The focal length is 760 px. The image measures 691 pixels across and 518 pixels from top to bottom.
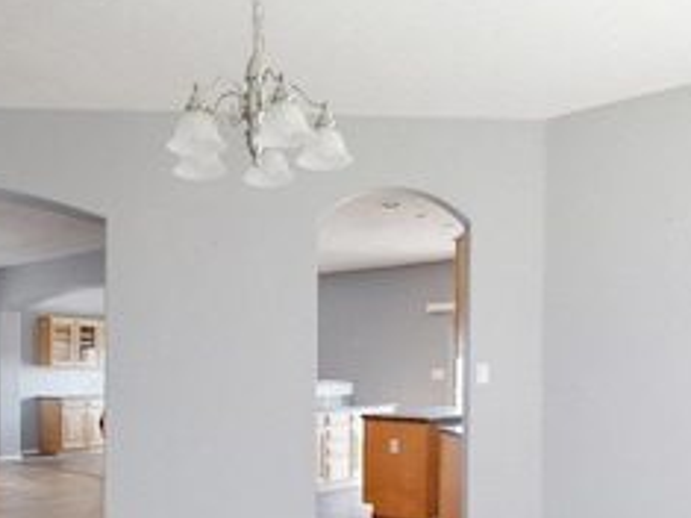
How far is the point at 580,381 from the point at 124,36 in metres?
2.95

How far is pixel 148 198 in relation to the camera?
426 centimetres

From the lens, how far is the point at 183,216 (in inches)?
168

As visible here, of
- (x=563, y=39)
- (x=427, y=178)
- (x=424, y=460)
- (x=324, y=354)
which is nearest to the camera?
(x=563, y=39)

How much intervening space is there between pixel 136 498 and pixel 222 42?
240 cm

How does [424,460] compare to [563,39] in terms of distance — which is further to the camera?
[424,460]

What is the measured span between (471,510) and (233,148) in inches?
97.0

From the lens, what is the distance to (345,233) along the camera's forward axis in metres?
7.69

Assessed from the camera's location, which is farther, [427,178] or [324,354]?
[324,354]

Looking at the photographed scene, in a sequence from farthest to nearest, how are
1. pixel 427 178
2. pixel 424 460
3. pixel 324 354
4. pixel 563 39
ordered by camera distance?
pixel 324 354, pixel 424 460, pixel 427 178, pixel 563 39

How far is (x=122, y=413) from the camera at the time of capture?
404 centimetres

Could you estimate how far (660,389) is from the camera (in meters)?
4.14

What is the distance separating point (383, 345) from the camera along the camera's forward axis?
10.2m

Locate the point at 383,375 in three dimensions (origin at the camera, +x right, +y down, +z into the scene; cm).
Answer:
(43, 159, 1010)

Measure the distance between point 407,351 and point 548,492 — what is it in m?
5.60

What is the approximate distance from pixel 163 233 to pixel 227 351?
2.48 feet

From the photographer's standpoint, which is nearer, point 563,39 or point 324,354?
point 563,39

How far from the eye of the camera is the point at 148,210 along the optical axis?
14.0 feet

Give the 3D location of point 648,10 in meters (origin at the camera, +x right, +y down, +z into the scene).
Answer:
(1.18, -0.96, 3.47)

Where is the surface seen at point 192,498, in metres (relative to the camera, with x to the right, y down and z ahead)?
(-0.88, 1.36, 4.05)

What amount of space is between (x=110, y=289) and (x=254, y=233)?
87 cm

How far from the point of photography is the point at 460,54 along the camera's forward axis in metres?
3.79

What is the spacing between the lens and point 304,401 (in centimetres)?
424
